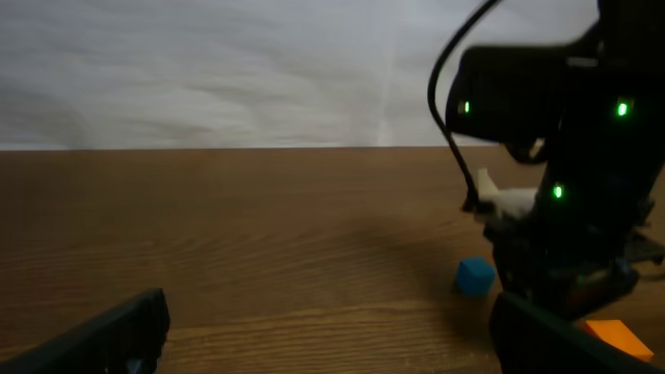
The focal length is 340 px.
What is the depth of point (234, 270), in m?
0.353
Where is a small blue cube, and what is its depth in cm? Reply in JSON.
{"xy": [474, 278], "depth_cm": 34.1}
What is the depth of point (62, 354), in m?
0.063
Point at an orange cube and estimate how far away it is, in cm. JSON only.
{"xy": [610, 330], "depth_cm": 27.5}
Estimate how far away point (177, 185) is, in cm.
49.1
